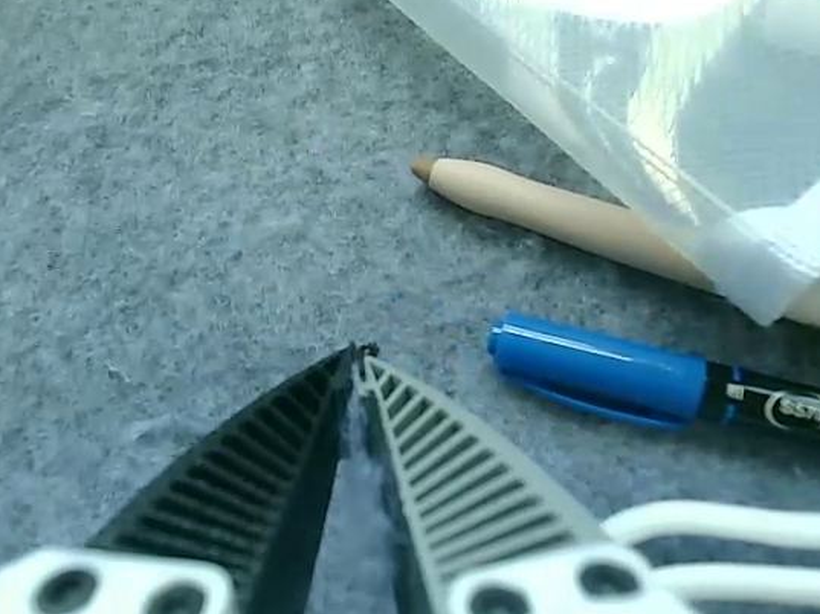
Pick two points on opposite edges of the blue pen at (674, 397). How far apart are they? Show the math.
Physical size ~ 1.5 cm
Edges: (668, 427), (685, 355)
Size in the image = sqrt((685 - 668)**2 + (427 - 355)**2) = 74 px
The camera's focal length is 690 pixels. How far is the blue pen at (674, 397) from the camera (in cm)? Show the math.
Distance = focal length * physical size / size in the image = 690 * 1.5 / 74 = 14.0 cm
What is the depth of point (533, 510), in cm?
8.9
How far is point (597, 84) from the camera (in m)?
0.156
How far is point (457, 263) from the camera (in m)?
0.158
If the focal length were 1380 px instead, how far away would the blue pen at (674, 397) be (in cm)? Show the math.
Distance = focal length * physical size / size in the image = 1380 * 1.5 / 74 = 28.0 cm
